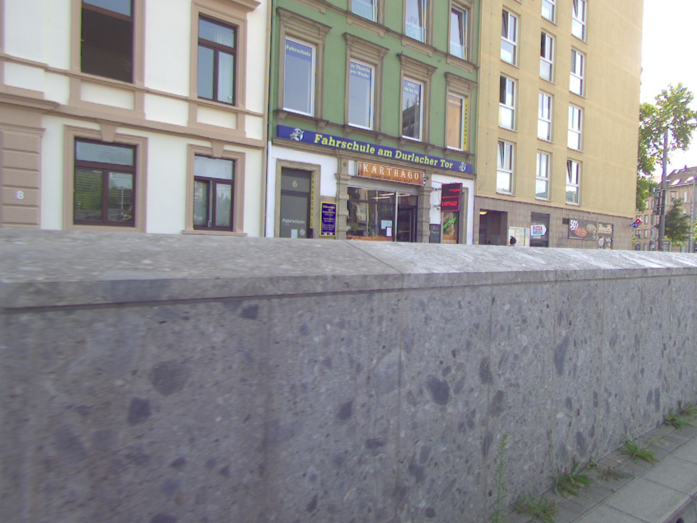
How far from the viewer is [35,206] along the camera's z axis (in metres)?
10.7

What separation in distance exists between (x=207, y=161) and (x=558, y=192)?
16910 mm

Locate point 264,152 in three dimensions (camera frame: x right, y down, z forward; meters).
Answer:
(-2.30, -2.93, 13.78)

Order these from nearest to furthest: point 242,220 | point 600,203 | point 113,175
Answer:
point 113,175 → point 242,220 → point 600,203

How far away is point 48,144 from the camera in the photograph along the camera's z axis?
1089 cm

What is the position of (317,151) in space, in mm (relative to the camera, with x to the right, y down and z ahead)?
(-916, -3231, 14925)

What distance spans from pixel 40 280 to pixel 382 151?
614 inches

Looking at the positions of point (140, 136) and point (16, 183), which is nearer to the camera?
point (16, 183)

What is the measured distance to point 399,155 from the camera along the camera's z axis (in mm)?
16684

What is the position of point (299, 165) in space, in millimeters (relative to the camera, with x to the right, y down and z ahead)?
(-1430, -2748, 14649)

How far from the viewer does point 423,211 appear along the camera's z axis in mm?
17756

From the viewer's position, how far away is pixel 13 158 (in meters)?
10.4

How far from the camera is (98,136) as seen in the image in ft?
37.6

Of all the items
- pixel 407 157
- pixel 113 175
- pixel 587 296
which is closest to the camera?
pixel 587 296

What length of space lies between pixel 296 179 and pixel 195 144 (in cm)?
316

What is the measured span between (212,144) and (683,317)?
11.6 meters

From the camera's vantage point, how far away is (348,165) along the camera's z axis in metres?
15.6

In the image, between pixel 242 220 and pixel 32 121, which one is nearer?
pixel 32 121

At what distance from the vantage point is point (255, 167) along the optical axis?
13754 millimetres

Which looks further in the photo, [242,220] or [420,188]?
[420,188]

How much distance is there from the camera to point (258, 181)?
1380 cm

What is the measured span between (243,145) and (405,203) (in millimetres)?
6533

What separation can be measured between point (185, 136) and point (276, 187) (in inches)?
109
